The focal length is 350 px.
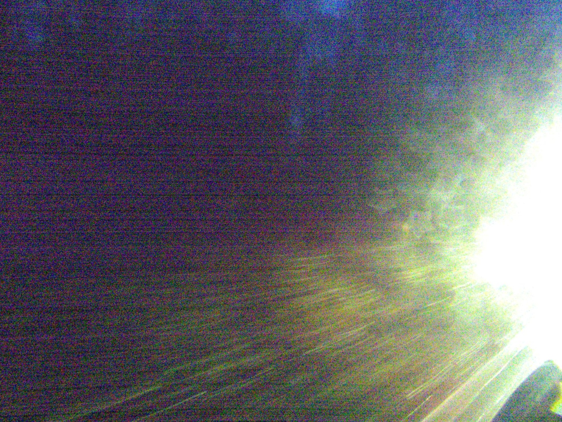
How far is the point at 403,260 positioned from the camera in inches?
236

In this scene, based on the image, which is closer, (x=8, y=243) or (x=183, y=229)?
(x=8, y=243)

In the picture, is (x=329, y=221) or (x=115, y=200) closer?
(x=115, y=200)

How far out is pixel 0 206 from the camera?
3328 mm

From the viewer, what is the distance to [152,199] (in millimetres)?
4699

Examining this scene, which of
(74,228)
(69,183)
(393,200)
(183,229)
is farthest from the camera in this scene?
(393,200)

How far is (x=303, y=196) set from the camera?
7.31 m

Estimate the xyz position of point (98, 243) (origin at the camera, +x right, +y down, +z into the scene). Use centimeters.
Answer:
(-181, 31, 334)

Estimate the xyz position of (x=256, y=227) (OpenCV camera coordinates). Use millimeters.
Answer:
(-350, 219, 4860)

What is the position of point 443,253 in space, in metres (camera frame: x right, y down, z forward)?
(3.11, 0.77, 6.96)

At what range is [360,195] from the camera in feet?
30.4

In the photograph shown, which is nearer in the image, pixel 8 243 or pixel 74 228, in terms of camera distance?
pixel 8 243

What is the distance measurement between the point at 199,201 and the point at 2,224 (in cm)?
241

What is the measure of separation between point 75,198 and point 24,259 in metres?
1.28

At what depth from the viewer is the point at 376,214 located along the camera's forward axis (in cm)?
731

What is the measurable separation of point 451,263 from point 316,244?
303cm

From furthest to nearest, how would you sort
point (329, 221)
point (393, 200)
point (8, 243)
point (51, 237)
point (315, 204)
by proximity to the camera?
point (393, 200) → point (315, 204) → point (329, 221) → point (51, 237) → point (8, 243)

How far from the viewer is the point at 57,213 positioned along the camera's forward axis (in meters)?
3.54

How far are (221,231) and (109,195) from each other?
1.56 m

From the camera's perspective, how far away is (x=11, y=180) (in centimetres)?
426

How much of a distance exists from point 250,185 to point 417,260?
3362 mm

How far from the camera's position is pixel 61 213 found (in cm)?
359

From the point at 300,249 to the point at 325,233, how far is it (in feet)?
2.93
